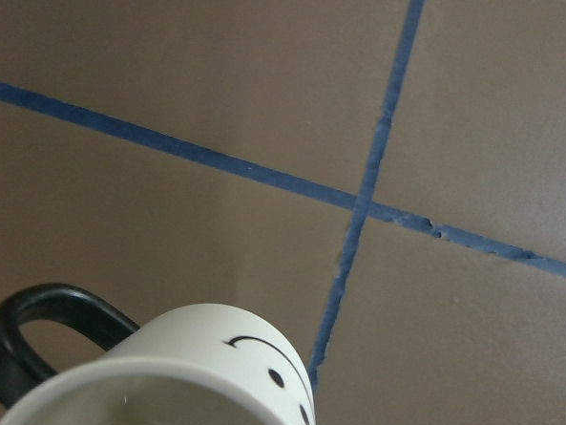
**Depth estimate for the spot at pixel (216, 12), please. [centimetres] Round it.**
26cm

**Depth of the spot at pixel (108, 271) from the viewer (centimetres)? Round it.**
25cm

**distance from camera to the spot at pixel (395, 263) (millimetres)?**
282mm

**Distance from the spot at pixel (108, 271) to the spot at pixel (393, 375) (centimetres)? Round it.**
18cm

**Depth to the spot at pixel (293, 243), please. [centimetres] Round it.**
27cm

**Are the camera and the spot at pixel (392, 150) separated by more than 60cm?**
no

